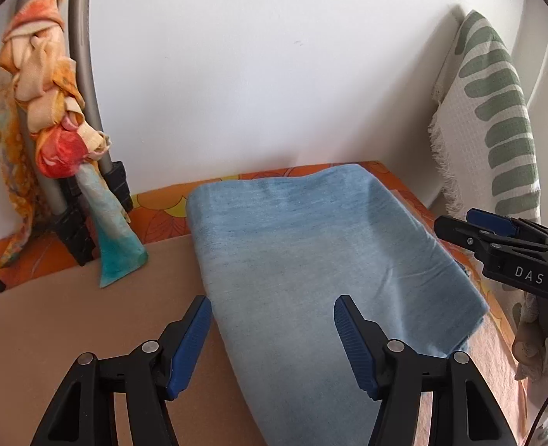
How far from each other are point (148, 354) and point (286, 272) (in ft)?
0.402

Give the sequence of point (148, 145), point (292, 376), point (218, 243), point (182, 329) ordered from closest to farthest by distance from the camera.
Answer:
point (182, 329) → point (292, 376) → point (218, 243) → point (148, 145)

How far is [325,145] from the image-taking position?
1.162 feet

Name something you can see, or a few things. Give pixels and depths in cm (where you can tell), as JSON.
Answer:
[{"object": "light blue denim pants", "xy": [309, 246], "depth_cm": 20.0}, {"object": "beige mat", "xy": [64, 328]}, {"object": "orange scarf", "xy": [45, 107]}]

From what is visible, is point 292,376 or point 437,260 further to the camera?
point 437,260

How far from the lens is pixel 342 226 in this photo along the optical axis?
0.738 feet

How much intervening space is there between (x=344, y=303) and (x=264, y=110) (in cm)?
24.3

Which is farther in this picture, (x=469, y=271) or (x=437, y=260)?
(x=469, y=271)

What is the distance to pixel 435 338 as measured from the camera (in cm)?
14.8

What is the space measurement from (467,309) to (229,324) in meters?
0.200

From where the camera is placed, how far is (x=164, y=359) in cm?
6.5

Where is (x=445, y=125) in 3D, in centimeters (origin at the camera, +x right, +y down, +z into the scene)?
(29.7, -17.5, 31.2)

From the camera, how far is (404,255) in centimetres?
20.4

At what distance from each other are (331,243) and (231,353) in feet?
0.415

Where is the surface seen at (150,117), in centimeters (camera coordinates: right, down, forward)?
(-12.6, -11.1, 20.6)

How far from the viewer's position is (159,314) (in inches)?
6.53

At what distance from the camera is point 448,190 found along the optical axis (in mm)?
332

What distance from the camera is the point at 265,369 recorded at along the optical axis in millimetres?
119
